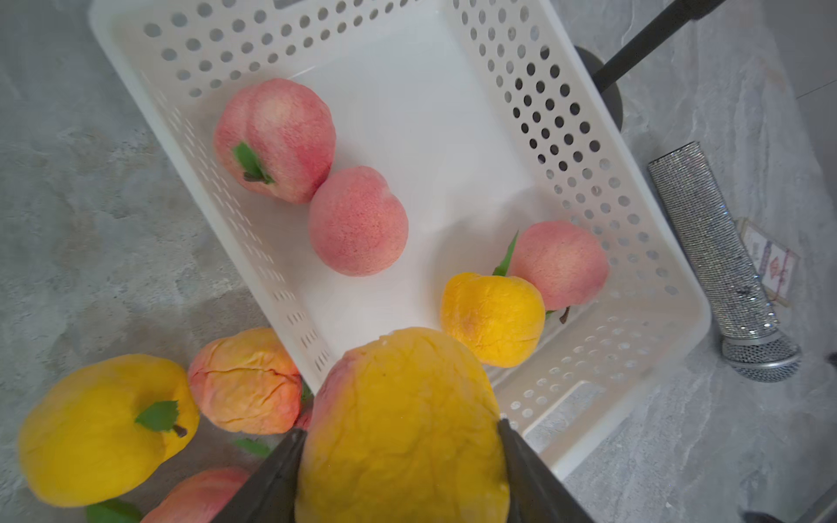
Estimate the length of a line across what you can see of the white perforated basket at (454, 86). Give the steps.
Physical span ≈ 24.5 cm
Edges: (249, 286), (590, 81)
Span in pixels = √((590 − 249)² + (286 − 81)²) = 398 px
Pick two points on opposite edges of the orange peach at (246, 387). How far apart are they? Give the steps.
Physical span ≈ 5.8 cm
Edges: (230, 337), (261, 433)
Span in pixels = √((261 − 230)² + (433 − 337)²) = 101 px
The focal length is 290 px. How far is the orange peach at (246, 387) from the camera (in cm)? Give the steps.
Distance = focal length × physical span ÷ span in pixels = 290 × 5.8 ÷ 101 = 16.7 cm
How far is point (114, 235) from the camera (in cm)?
20.4
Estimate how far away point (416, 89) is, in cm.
25.0
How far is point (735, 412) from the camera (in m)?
0.31
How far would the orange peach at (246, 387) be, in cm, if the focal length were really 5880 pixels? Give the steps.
Distance = focal length × physical span ÷ span in pixels = 5880 × 5.8 ÷ 101 = 337.7 cm
